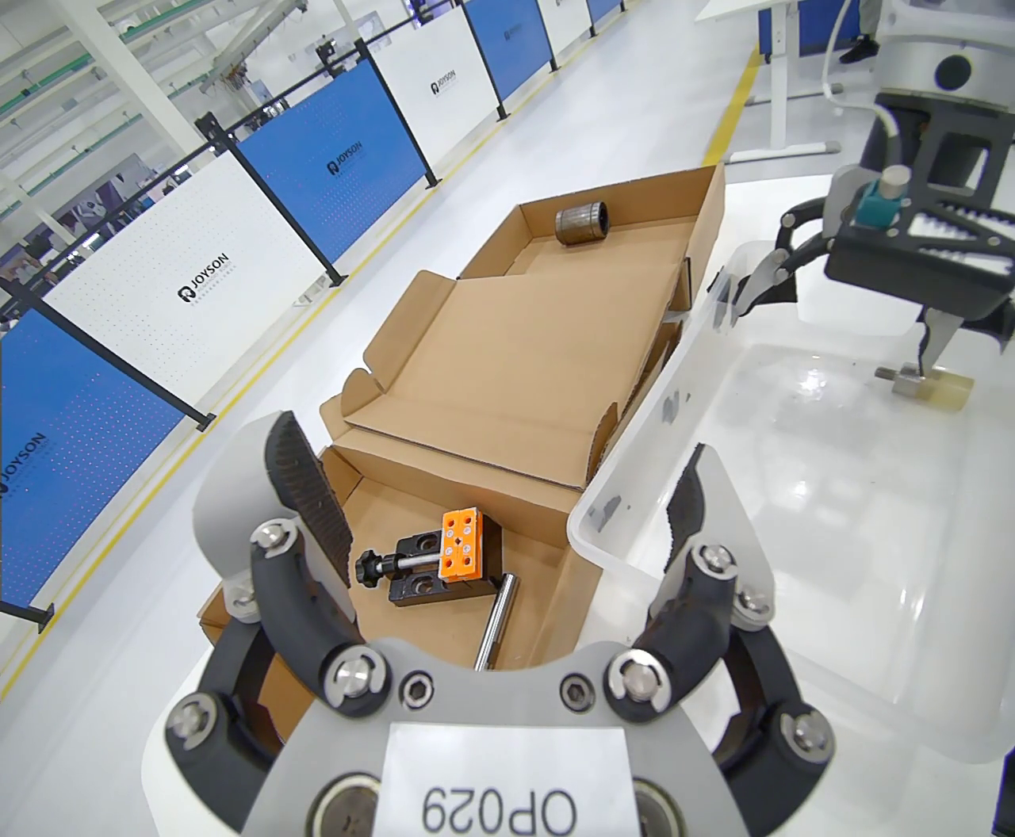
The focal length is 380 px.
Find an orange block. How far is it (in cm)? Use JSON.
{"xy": [463, 527], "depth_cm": 31.3}
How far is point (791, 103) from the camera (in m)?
1.974
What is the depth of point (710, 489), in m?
0.098
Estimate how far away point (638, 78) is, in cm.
327.6
